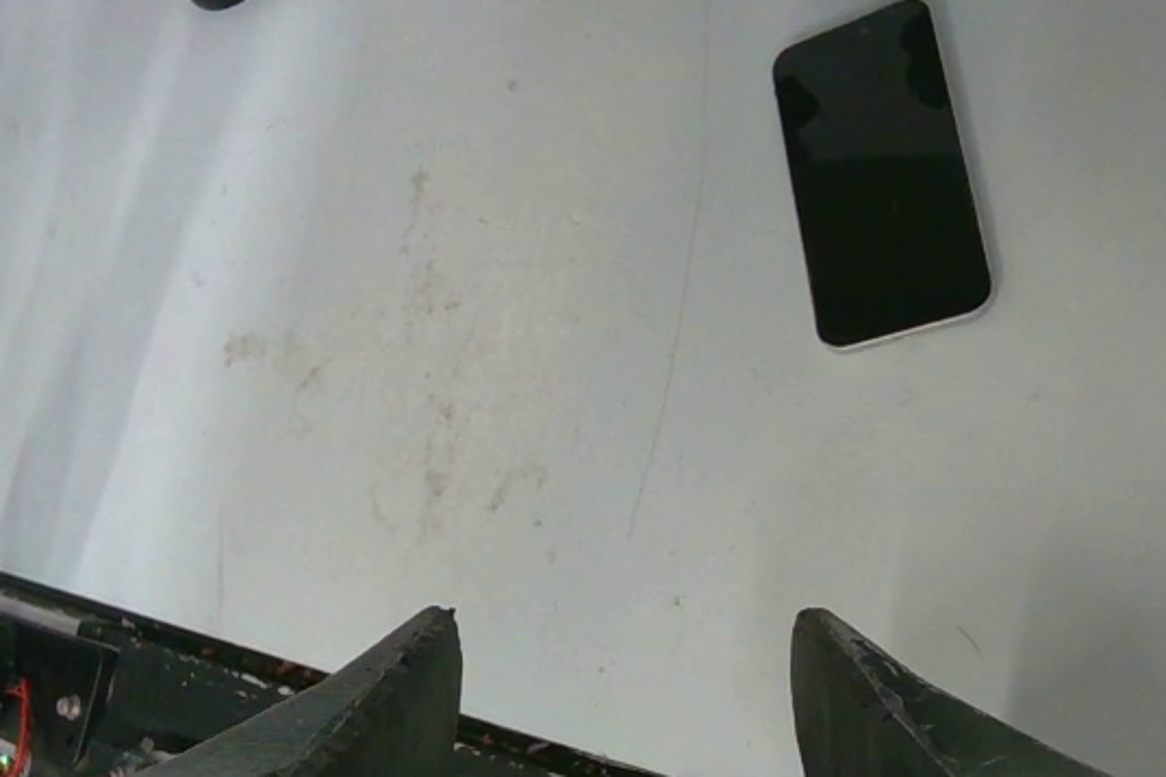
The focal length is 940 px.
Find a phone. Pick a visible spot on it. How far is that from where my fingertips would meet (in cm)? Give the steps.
Where the fingertips would meet: pixel (622, 628), depth ≈ 14.9 cm
Phone: pixel (891, 231), depth ≈ 38.1 cm
Ahead = object depth - fingertip depth = 38.1 - 14.9 = 23.2 cm
Right of the fingertips ≈ 10.9 cm
Down from the fingertips ≈ -13.4 cm
Straight-line distance = √(ahead² + right² + down²) = √(23.2² + 10.9² + (-13.4)²) = 28.9 cm
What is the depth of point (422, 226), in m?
0.502
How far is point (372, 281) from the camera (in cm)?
51.1
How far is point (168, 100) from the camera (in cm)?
62.4
